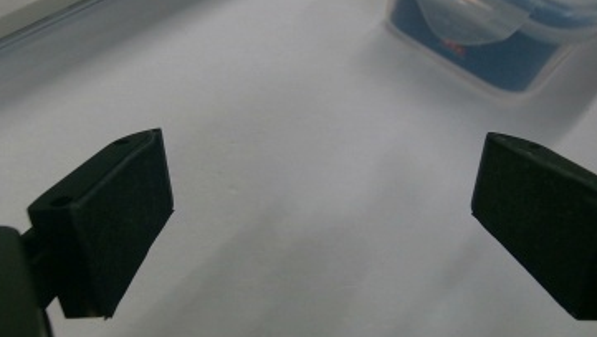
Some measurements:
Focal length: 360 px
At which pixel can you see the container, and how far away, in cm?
(518, 15), 12.5 centimetres
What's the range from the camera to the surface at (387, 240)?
roughly 13.3 centimetres
